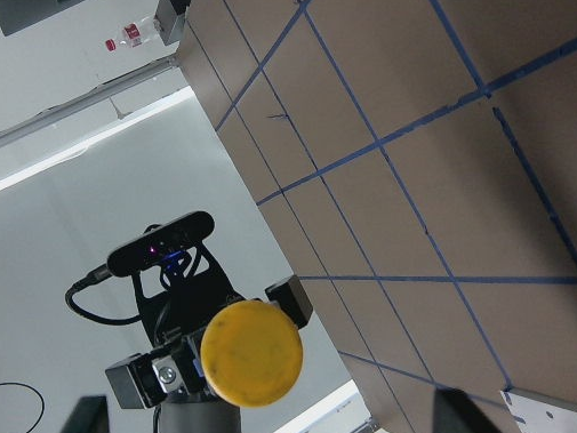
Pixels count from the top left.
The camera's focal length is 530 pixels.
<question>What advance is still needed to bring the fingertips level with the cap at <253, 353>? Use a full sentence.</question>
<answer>Along the tool axis, the cap at <253, 353> sits beyond the tool tip by 3.7cm.</answer>
